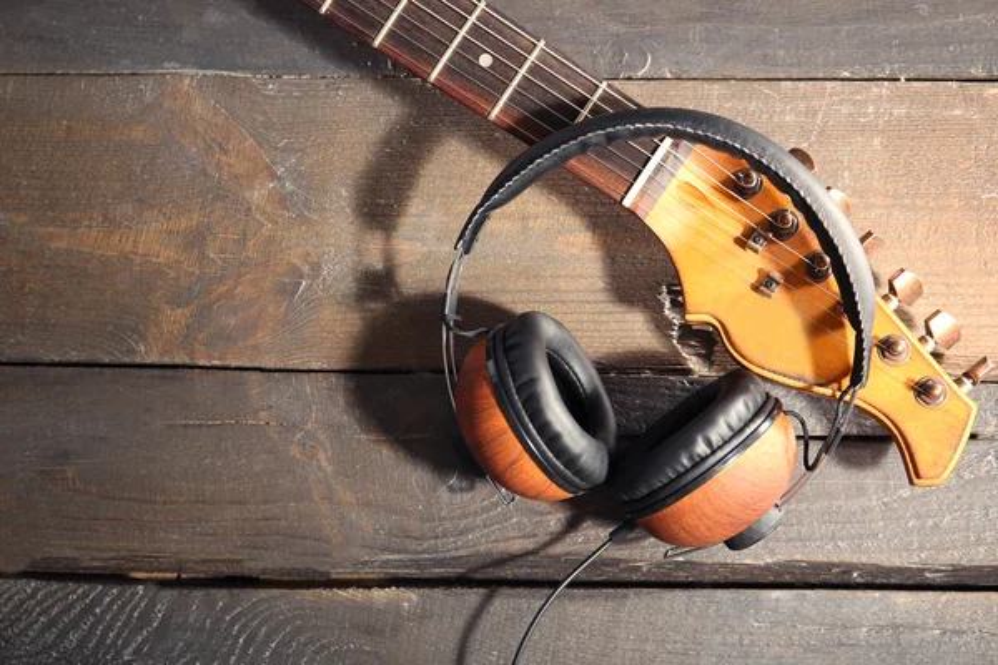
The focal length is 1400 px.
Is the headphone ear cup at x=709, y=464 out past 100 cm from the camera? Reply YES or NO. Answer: NO
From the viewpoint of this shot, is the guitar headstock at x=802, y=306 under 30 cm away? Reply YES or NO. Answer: NO
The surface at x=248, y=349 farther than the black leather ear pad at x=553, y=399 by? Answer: 10.6 cm
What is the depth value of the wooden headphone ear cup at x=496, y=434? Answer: 59.2 cm
